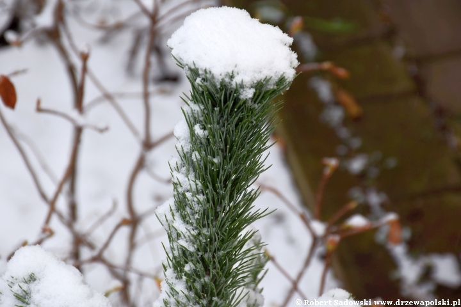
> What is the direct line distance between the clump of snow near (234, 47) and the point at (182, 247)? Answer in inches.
approx. 4.7 in
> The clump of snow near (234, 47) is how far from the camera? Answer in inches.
approx. 11.1 in
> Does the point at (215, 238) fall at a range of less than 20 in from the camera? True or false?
true
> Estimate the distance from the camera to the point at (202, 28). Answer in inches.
approx. 11.5 in
